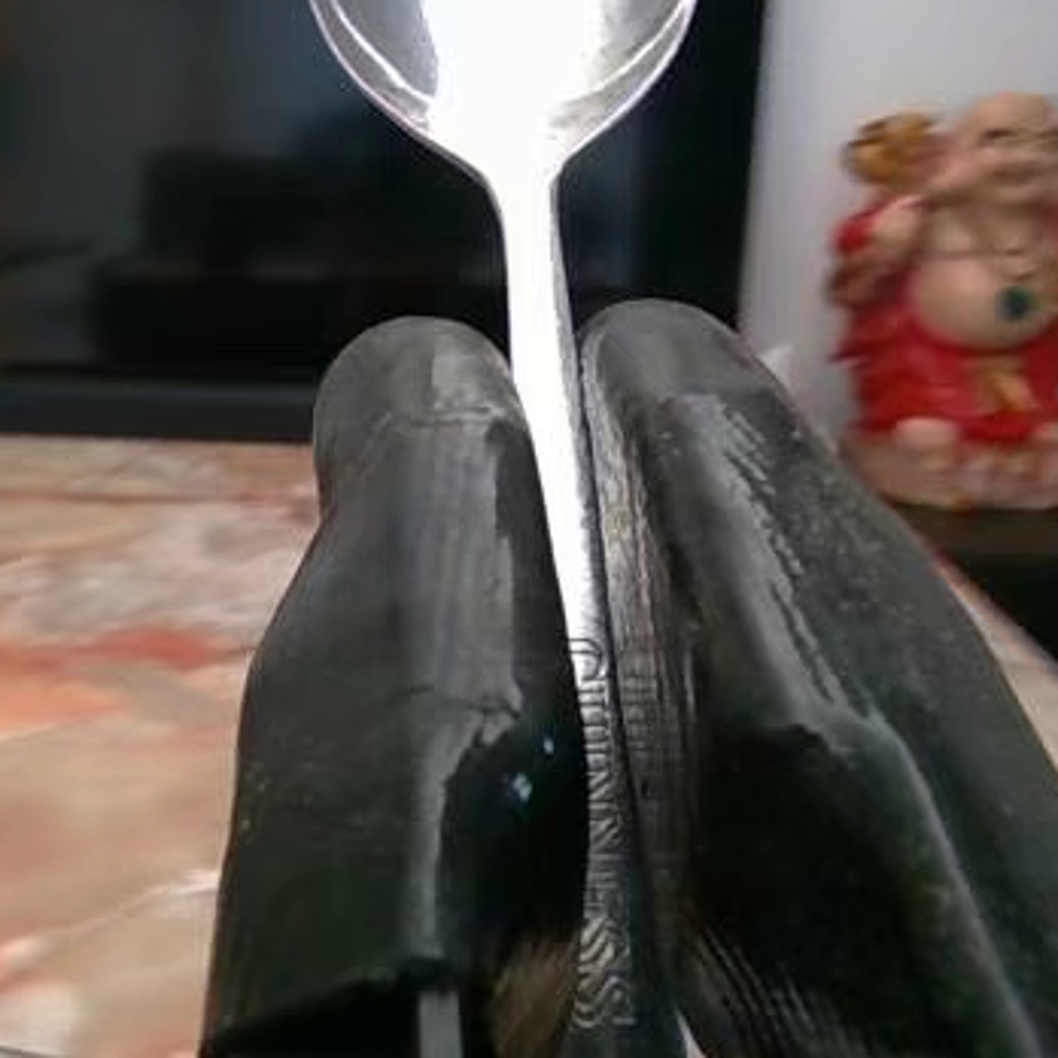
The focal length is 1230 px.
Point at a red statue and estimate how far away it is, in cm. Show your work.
Pixel: (974, 287)
Opposite edges: (977, 104), (977, 503)
Apparent size = 503 − 104 = 399 px
Real size ≈ 43.3 cm
Depth = focal length × real size ÷ apparent size = 1230 × 43.3 ÷ 399 = 133.5 cm
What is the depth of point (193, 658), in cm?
55.3
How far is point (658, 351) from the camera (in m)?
0.09
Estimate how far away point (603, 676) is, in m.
0.08
